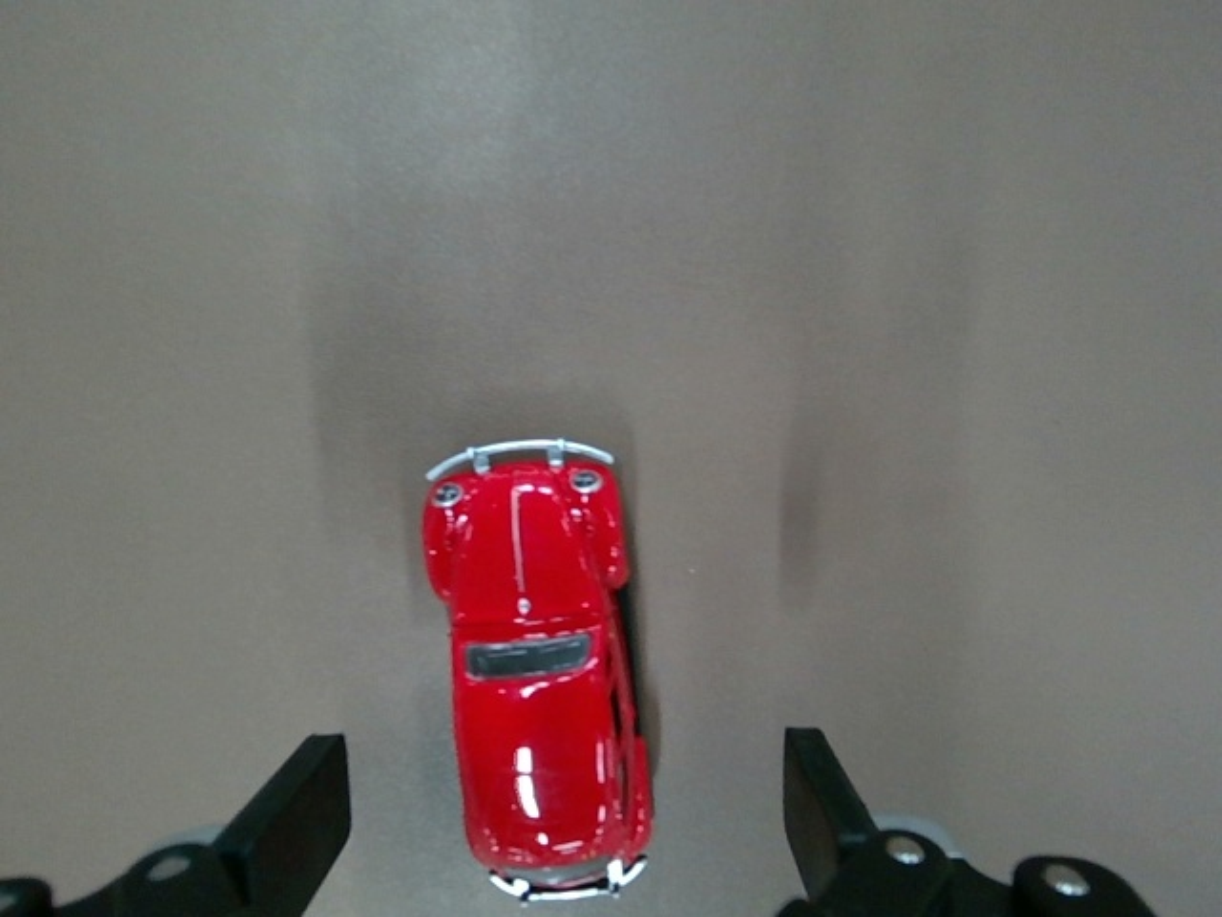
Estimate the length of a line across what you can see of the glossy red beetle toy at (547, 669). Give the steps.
True size ≈ 4.0 cm
Endpoints: (453, 680), (629, 660)
Apparent size = sqrt((629 - 453)^2 + (680 - 660)^2) = 177 px
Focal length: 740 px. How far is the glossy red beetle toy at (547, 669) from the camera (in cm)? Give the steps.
Distance from the camera = focal length * true size / apparent size = 740 * 4.0 / 177 = 16.7 cm
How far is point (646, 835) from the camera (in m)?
0.177
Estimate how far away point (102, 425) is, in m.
0.177
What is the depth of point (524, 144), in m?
0.169
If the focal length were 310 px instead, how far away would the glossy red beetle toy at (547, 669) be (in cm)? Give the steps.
Distance from the camera = focal length * true size / apparent size = 310 * 4.0 / 177 = 7.0 cm
